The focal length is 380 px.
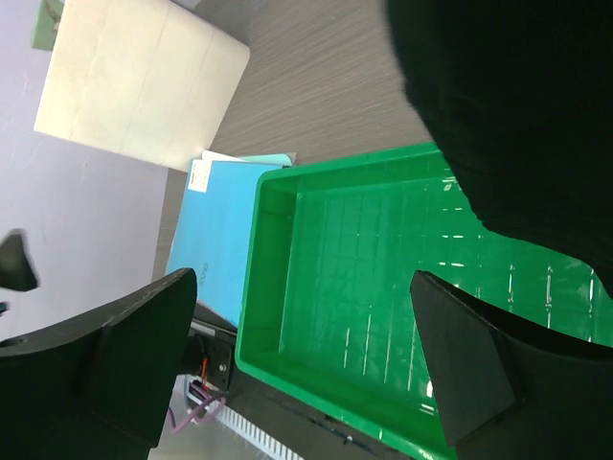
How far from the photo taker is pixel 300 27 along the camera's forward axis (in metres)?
0.584

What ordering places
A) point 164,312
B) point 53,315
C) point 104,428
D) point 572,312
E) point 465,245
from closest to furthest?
point 104,428 < point 164,312 < point 572,312 < point 465,245 < point 53,315

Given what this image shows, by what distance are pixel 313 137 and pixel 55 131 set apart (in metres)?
0.427

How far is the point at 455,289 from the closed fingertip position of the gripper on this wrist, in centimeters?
6.0

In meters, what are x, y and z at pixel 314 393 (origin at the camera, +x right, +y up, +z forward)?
(0.007, -0.161, 0.368)

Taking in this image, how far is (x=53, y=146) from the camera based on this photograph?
75.6 centimetres

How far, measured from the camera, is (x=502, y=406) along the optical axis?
0.078 metres

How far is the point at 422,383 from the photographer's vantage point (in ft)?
1.141

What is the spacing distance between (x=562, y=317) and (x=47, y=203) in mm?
864

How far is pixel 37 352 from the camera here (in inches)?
2.46

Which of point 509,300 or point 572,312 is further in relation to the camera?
point 509,300

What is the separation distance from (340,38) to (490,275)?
37.4 centimetres

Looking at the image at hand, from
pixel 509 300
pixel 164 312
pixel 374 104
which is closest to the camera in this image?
pixel 164 312

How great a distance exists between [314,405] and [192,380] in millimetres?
374

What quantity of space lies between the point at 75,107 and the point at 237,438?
57.0cm

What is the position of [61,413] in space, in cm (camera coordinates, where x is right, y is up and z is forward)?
(-4.5, -3.4, 6.9)

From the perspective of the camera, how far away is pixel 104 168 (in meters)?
0.818

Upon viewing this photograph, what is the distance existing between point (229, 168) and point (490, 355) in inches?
22.94

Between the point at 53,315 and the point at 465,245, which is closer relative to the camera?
the point at 465,245

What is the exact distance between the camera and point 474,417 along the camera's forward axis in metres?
0.091

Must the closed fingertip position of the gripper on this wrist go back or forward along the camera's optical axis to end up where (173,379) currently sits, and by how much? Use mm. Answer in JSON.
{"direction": "back", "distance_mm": 25}

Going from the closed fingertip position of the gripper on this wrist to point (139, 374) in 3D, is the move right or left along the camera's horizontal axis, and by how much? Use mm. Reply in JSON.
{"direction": "left", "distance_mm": 42}

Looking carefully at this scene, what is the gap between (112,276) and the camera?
828 millimetres

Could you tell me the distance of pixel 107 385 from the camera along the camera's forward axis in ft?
0.275

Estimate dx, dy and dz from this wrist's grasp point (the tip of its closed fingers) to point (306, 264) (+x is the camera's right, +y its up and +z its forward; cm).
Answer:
(0.1, -2.6, 33.7)

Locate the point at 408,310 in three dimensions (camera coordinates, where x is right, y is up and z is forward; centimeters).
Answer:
(10.0, -8.1, 37.1)

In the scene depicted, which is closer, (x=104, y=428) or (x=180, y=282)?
(x=104, y=428)
